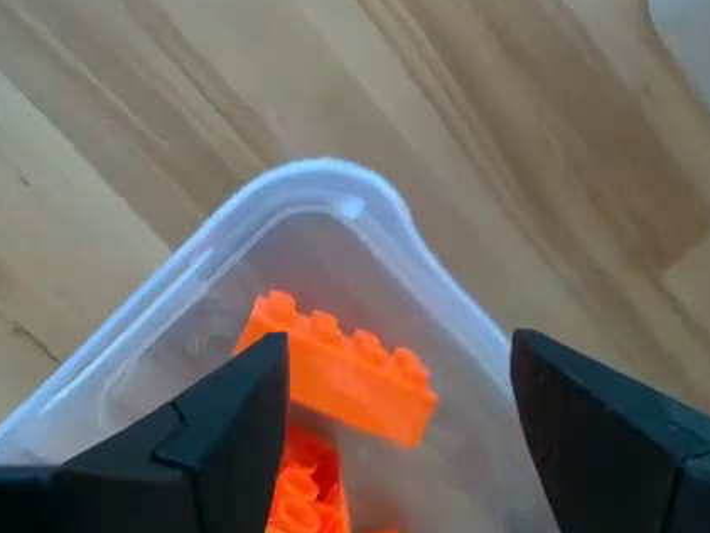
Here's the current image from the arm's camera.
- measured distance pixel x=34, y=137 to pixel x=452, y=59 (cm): 14.8
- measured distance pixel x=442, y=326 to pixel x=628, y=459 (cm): 14.0
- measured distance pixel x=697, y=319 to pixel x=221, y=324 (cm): 19.1
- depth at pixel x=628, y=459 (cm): 6.8
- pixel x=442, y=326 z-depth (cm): 20.9
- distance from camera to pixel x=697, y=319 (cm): 22.4
